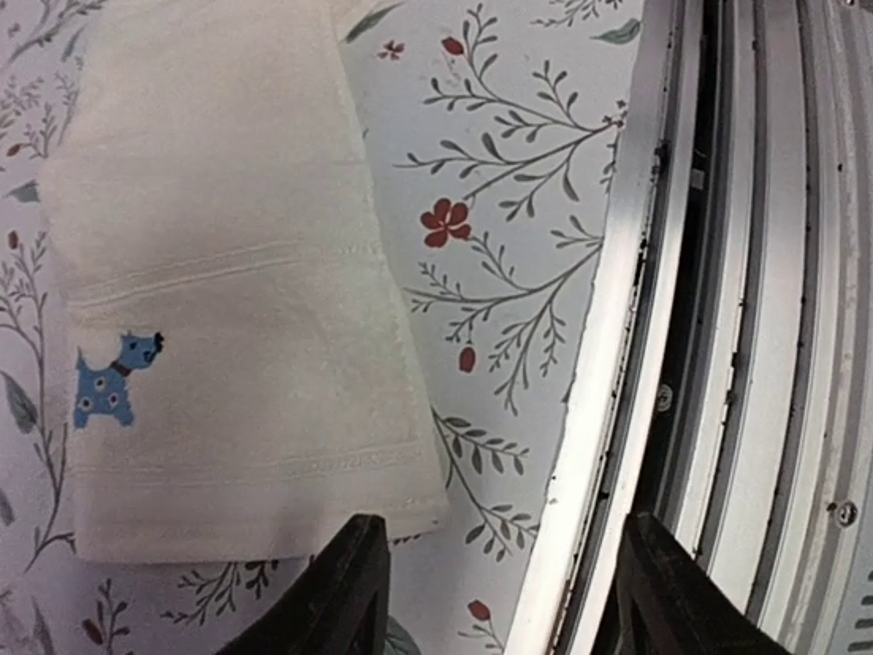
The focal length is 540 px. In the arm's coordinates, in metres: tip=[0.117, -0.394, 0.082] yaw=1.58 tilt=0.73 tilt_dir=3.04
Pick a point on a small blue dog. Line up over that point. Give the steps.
Small blue dog: pixel (100, 386)
Going straight down, the gripper lands at: (480, 488)
Error right in the image ~ -0.144 m
Error up in the image ~ 0.025 m
Image right, in the arm's axes = (cos(yaw), sin(yaw)) = (cos(1.58), sin(1.58)) = (-0.009, 1.000)
Image up, in the arm's axes = (-sin(yaw), cos(yaw)) = (-1.000, -0.009)
Move = error right * image right + error up * image up = -0.144 * (-0.009, 1.000) + 0.025 * (-1.000, -0.009) = (-0.024, -0.144) m
Target = tip + move = (0.117, -0.394) + (-0.024, -0.144) = (0.093, -0.538) m
Length of the move = sqrt((-0.024)**2 + (-0.144)**2) = 0.146 m
Already lined up (within 0.02 m)? 0.146 >= 0.02, so no
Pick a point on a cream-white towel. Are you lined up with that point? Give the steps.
Cream-white towel: pixel (251, 409)
Going straight down, the gripper lands at: (480, 488)
Error right in the image ~ -0.080 m
Error up in the image ~ 0.023 m
Image right, in the arm's axes = (cos(yaw), sin(yaw)) = (cos(1.58), sin(1.58)) = (-0.009, 1.000)
Image up, in the arm's axes = (-sin(yaw), cos(yaw)) = (-1.000, -0.009)
Move = error right * image right + error up * image up = -0.080 * (-0.009, 1.000) + 0.023 * (-1.000, -0.009) = (-0.022, -0.080) m
Target = tip + move = (0.117, -0.394) + (-0.022, -0.080) = (0.095, -0.474) m
Length of the move = sqrt((-0.022)**2 + (-0.080)**2) = 0.083 m
Lined up (within 0.02 m)? 0.083 >= 0.02, so no
